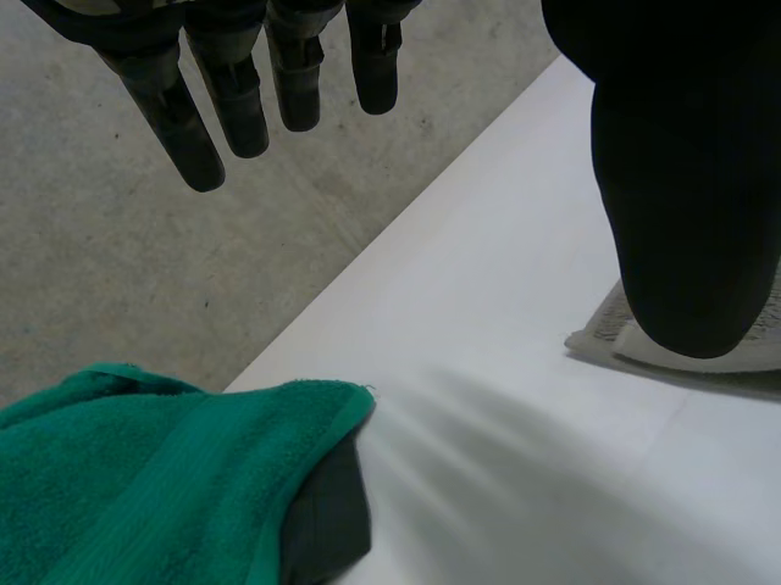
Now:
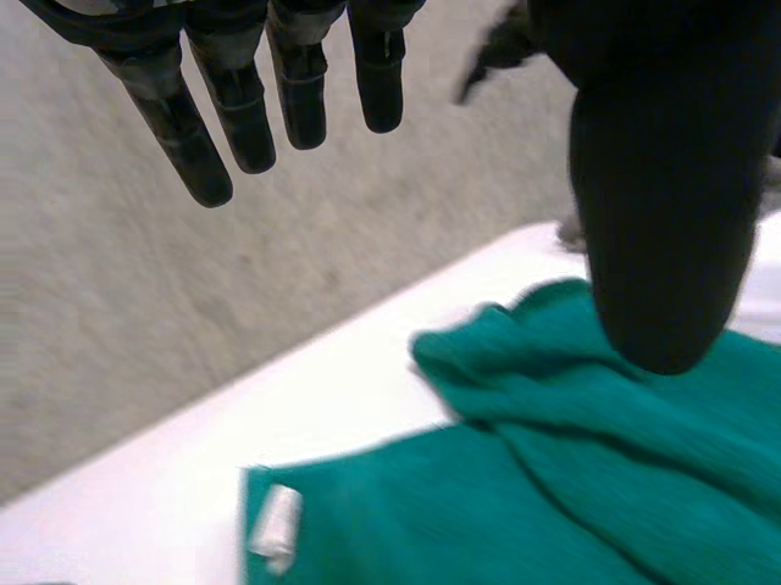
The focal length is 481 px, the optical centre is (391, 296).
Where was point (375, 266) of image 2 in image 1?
[462, 100]
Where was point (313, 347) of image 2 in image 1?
[428, 194]
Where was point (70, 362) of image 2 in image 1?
[230, 260]
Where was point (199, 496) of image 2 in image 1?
[390, 318]
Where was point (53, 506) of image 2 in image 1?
[266, 371]
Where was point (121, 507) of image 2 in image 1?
[325, 349]
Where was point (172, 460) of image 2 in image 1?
[348, 309]
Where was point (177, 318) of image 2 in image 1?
[301, 199]
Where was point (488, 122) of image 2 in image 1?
out of view
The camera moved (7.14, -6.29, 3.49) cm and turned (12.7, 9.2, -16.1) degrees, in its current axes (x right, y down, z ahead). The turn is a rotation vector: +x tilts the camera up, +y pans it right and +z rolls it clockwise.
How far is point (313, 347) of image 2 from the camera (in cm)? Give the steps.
Same point in image 1: (428, 194)
Lens distortion: small
With the camera's turn undone = (428, 194) rotated by (-12.7, -9.2, 16.1) degrees = (363, 304)
Disparity in x = 363 - 313 = 50 px
Pixels from centre = 363 - 391 = -28 px
Depth = (focal length · move right - pixels from centre · move ahead) / disparity = (481 · 7.14 - (-28) · 3.49) / 50 = (3434.34 - (-97.72)) / 50 = 3532.06 / 50 = 70.6 cm
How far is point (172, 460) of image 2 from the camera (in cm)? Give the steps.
Same point in image 1: (348, 309)
Lens distortion: small
With the camera's turn undone = (348, 309) rotated by (-12.7, -9.2, 16.1) degrees = (249, 394)
Disparity in x = 249 - 172 = 77 px
Pixels from centre = 249 - 391 = -142 px
Depth = (focal length · move right - pixels from centre · move ahead) / disparity = (481 · 7.14 - (-142) · 3.49) / 77 = (3434.34 - (-495.58)) / 77 = 3929.92 / 77 = 51.0 cm
